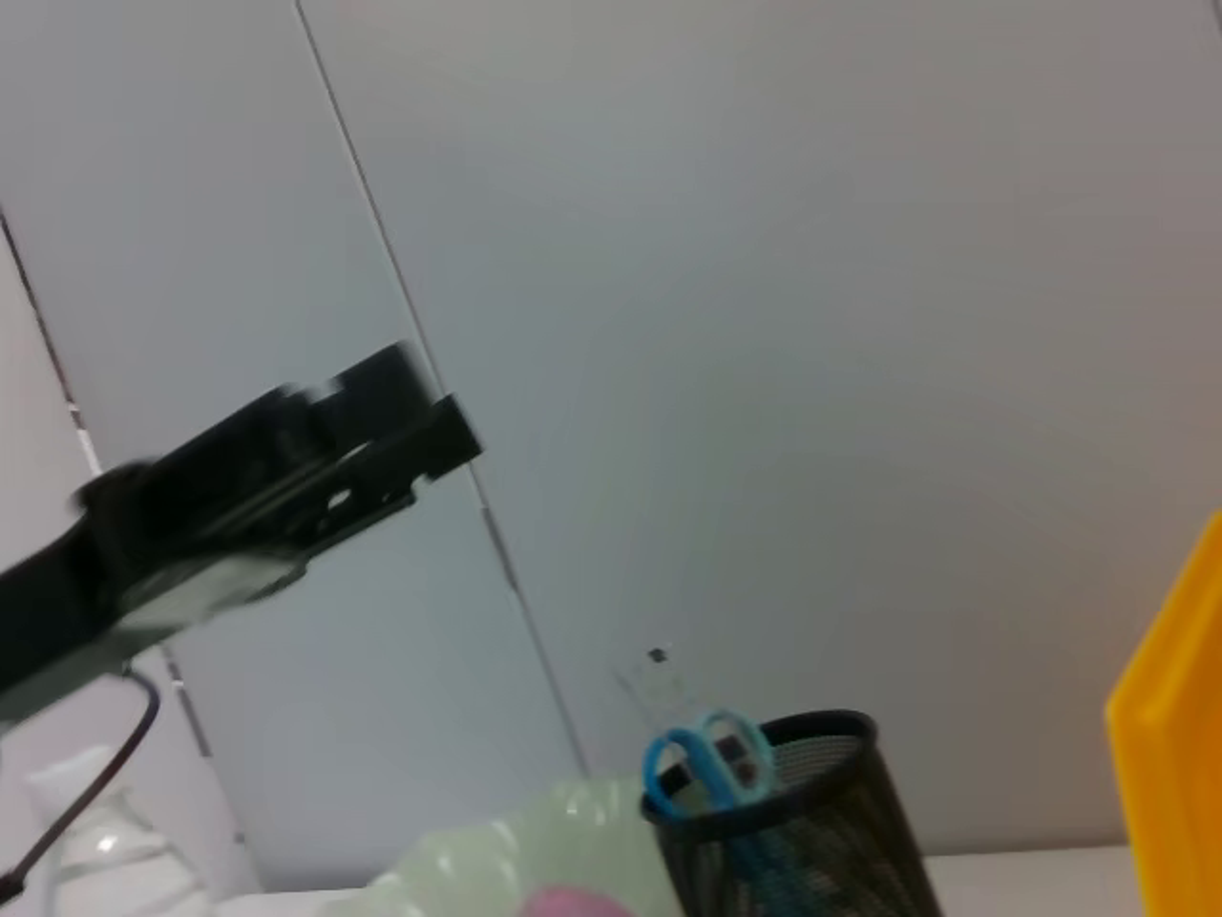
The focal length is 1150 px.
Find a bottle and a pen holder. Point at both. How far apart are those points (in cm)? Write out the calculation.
Bottle: pixel (117, 868), depth ≈ 42.8 cm
Pen holder: pixel (825, 845), depth ≈ 34.5 cm
Difference across the image ≈ 24.8 cm
Depth difference = 42.8 − 34.5 = 8.3 cm
Straight-line distance = √(difference across the image² + depth difference²) = √(24.8² + 8.3²) = 26.2 cm
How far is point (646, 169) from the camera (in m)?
0.515
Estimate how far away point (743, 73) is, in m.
0.475
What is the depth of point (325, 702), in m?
0.784
